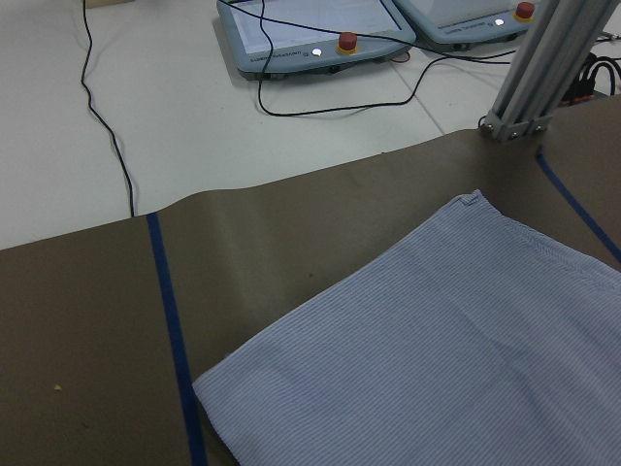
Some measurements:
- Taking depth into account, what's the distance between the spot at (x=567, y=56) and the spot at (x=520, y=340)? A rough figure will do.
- 27cm.
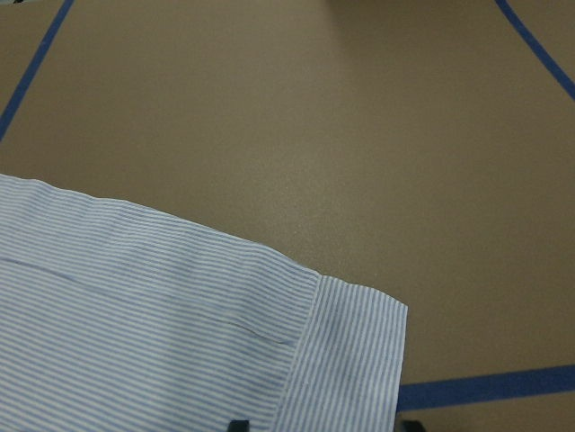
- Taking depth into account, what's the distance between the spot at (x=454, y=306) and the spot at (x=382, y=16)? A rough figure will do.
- 27cm.
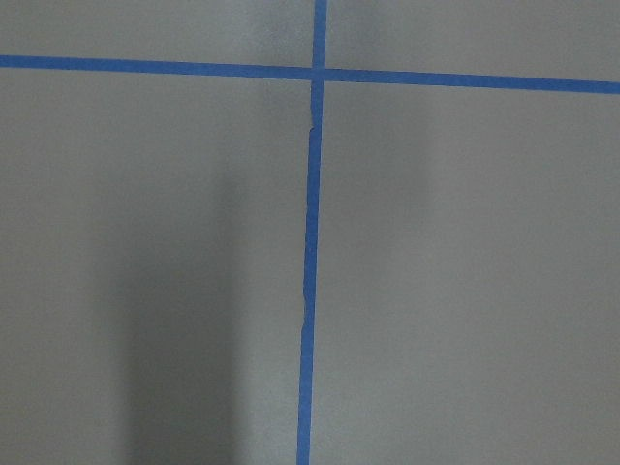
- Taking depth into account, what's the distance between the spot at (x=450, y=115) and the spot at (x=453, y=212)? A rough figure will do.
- 8cm.
